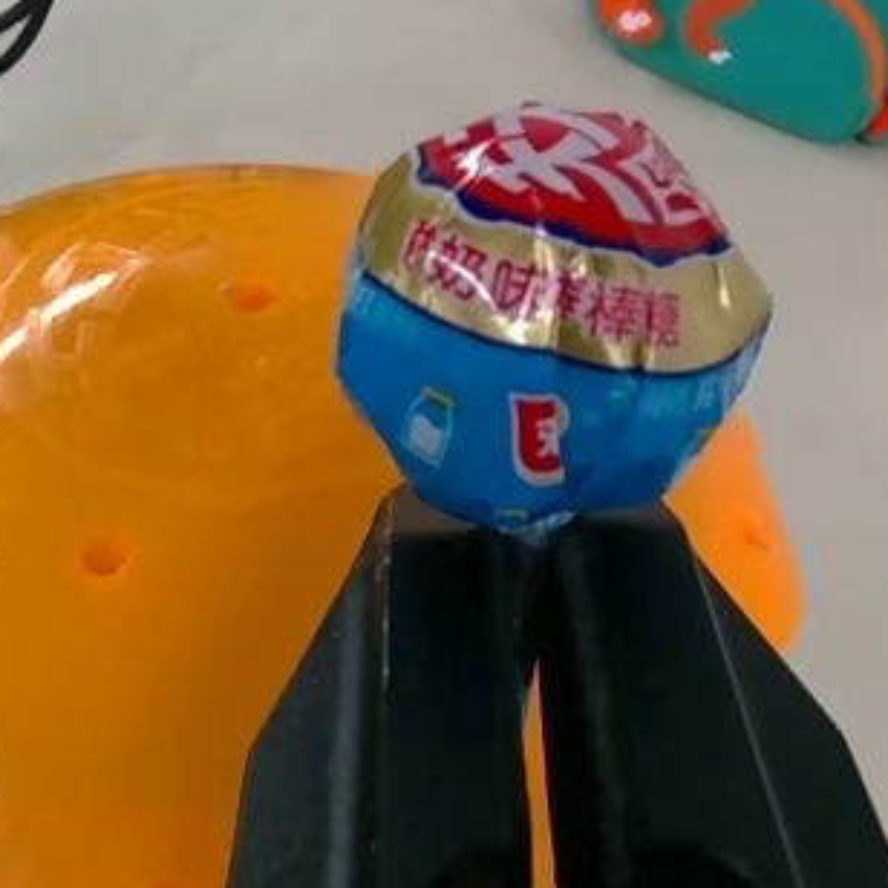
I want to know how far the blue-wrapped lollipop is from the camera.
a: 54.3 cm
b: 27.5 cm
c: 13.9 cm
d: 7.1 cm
d
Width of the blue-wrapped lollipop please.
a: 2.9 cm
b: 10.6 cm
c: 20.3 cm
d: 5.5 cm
a
